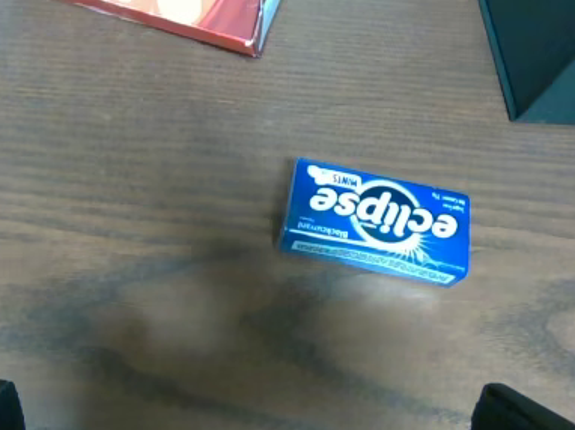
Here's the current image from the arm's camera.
What is the true length of the blue mint box located at (371, 221), not its size in pixels in m?
0.076 meters.

From the blue mint box located at (371, 221), how far is the red snack box located at (211, 2) in m?
0.126 meters.

teleop here, will the blue mint box located at (371, 221) fit between the pads at 0.02 meters open? (Y/N)
N.

